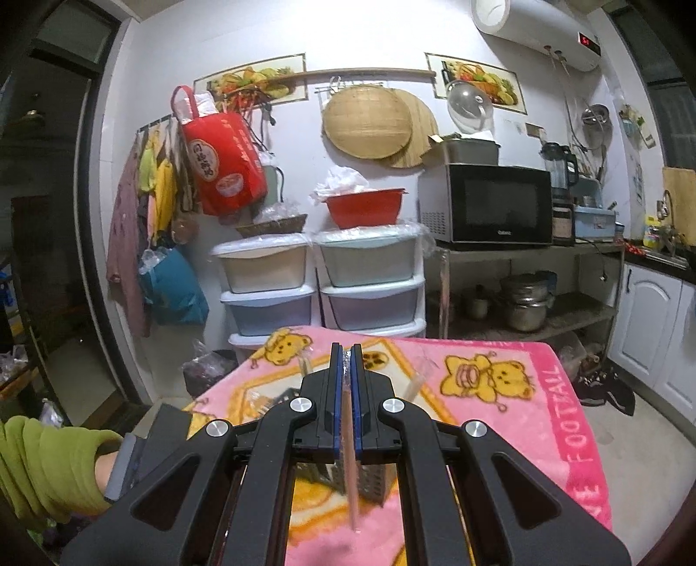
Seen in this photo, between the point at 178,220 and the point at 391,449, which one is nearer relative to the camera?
the point at 391,449

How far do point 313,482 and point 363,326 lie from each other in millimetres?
625

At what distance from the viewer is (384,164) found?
3.449ft

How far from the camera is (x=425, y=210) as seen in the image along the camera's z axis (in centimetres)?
101.1

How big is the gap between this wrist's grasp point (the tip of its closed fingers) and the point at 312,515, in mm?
295

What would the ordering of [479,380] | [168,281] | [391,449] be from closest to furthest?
[391,449] → [479,380] → [168,281]

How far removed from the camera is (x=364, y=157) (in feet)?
3.337

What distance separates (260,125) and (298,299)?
2.629 feet

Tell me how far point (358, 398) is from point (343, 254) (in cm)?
73.8

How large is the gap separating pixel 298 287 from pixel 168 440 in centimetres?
76.3

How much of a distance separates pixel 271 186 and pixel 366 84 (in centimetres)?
64.9

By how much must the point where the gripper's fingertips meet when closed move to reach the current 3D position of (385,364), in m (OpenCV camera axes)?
(0.094, 0.148, 0.481)

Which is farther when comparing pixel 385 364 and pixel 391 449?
pixel 385 364

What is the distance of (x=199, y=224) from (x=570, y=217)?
1611 mm

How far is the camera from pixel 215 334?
122.2cm

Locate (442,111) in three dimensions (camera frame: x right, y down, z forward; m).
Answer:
(0.456, -0.824, 1.003)

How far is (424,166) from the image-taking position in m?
1.009

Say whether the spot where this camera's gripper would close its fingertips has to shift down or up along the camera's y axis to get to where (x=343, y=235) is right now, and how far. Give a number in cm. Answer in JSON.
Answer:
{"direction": "up", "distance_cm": 18.9}

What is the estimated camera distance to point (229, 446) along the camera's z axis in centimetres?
6.1

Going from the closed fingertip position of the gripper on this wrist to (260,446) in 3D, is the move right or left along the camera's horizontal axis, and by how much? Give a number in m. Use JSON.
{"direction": "left", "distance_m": 0.024}

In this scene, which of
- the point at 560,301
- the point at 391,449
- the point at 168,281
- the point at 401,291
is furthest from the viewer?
the point at 560,301

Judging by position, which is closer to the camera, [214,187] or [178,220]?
[214,187]

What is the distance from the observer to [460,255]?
30.57 inches

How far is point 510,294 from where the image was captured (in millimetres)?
920

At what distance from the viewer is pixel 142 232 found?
98.8 centimetres

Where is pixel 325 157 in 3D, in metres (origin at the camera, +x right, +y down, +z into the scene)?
(-0.085, -0.553, 1.054)

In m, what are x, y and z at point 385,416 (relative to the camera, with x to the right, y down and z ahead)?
(0.012, 0.041, 0.076)
